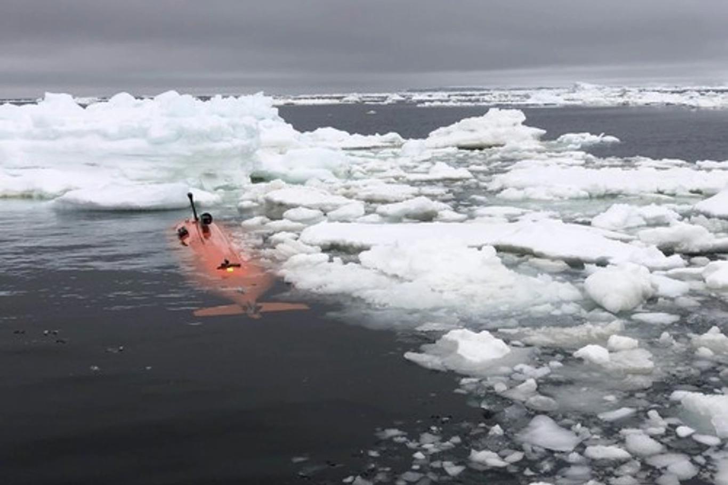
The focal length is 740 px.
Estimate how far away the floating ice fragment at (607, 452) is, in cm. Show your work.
Edge pixels: (583, 453), (630, 454)
Actual size ≈ 35.8 cm
Apparent size = sqrt((630 - 583)^2 + (454 - 453)^2) = 47 px
Depth = focal length * actual size / apparent size = 740 * 35.8 / 47 = 563.7 cm
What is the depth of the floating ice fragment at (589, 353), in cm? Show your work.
Edge pixels: (573, 352), (610, 361)
Actual size ≈ 38.3 cm
Apparent size = sqrt((610 - 573)^2 + (361 - 352)^2) = 38 px
Depth = focal length * actual size / apparent size = 740 * 38.3 / 38 = 745.8 cm
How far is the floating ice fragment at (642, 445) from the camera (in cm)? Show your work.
Edge pixels: (625, 446), (663, 446)
Actual size ≈ 29.1 cm
Apparent size = 663 - 625 = 38 px
Depth = focal length * actual size / apparent size = 740 * 29.1 / 38 = 566.7 cm
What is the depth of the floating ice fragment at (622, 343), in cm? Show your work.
Edge pixels: (606, 343), (638, 343)
Actual size ≈ 34.1 cm
Apparent size = 638 - 606 = 32 px
Depth = focal length * actual size / apparent size = 740 * 34.1 / 32 = 788.6 cm
